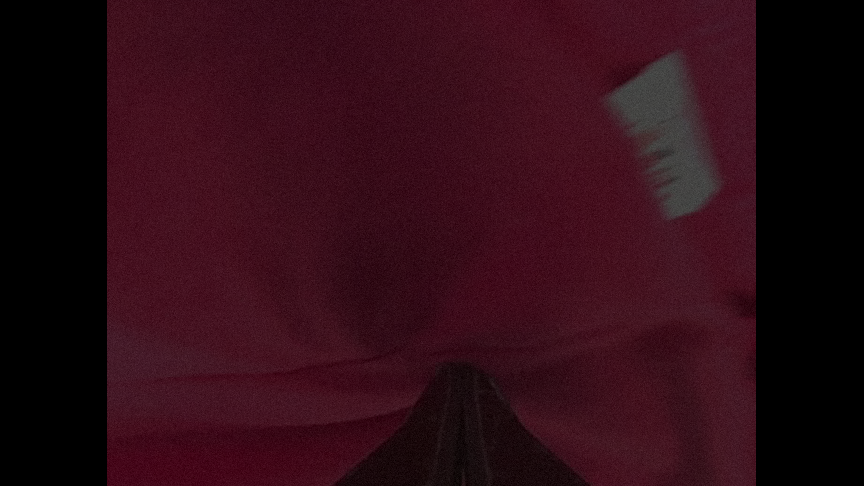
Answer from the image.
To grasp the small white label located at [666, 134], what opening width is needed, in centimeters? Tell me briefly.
1.2 cm wide.
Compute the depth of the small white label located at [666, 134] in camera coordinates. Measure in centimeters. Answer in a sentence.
The camera is 12.7 cm from the small white label located at [666, 134].
